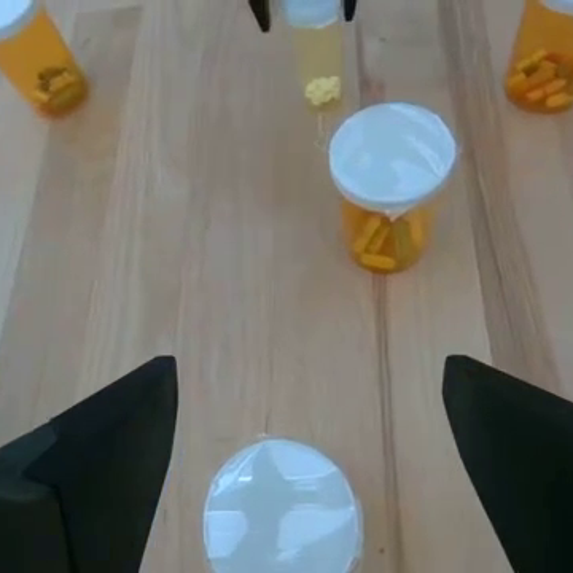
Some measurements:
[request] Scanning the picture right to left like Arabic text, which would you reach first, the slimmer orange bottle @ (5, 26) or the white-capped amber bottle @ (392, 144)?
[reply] The white-capped amber bottle
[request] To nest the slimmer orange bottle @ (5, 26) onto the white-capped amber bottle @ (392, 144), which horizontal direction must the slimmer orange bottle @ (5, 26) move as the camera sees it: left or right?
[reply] Right
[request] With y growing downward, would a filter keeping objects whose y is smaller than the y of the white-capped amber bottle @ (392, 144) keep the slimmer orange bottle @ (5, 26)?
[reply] Yes
